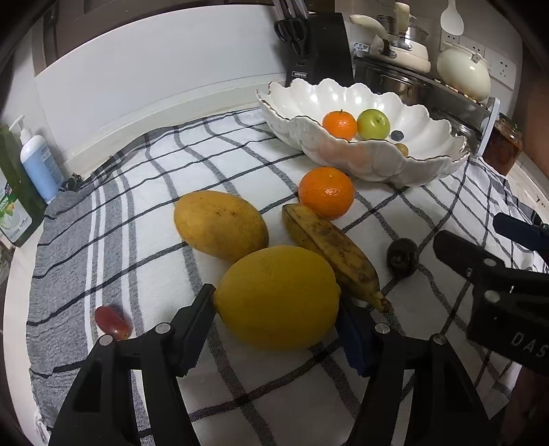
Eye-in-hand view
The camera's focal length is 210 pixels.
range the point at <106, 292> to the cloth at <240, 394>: 13.5 centimetres
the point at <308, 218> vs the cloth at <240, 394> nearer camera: The cloth at <240, 394>
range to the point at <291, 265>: 9.2 centimetres
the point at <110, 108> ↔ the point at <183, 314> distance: 41.3 centimetres
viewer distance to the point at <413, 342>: 6.2 centimetres
